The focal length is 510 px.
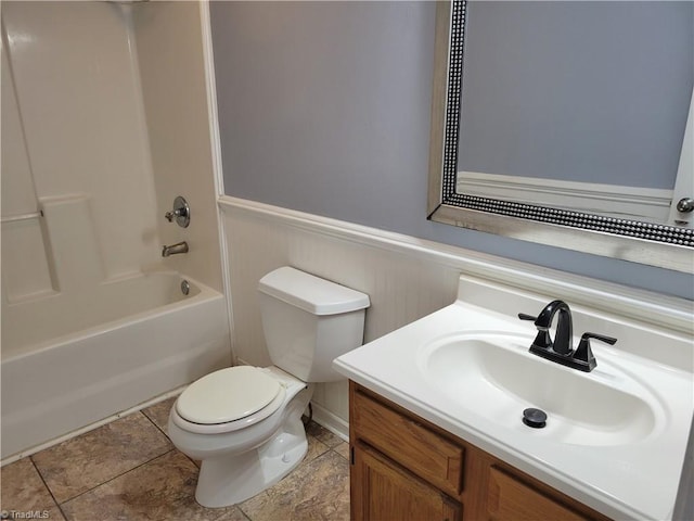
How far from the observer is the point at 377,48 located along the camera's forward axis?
1.59m

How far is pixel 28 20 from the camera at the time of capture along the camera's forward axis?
2.39 m

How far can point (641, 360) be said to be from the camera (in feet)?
3.85

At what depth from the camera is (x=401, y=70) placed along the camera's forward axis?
5.05ft

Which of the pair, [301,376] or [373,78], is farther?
[301,376]

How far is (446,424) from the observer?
39.7 inches

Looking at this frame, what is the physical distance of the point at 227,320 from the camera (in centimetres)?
258

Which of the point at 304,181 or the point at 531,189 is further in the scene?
the point at 304,181

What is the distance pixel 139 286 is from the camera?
2.95 meters

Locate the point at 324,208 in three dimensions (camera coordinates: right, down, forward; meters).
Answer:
(-0.08, -0.19, 1.91)

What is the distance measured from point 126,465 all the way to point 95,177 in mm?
1529

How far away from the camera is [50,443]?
2.14 m

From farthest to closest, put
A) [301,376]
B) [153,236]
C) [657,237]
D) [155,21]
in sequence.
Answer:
[153,236]
[155,21]
[301,376]
[657,237]

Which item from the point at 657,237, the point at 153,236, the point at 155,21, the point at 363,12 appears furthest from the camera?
the point at 153,236

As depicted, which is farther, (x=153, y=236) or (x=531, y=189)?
(x=153, y=236)

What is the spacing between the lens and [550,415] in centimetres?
120

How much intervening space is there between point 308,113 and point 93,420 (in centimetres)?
163

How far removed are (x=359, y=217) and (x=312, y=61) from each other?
57 centimetres

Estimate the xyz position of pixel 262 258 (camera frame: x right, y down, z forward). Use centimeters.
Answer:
(-37, -1, 226)

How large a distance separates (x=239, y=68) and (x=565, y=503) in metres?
1.89

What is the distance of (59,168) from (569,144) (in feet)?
8.08

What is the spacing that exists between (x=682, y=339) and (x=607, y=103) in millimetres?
545

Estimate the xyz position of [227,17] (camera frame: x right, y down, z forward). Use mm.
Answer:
(-485, -981, 2064)
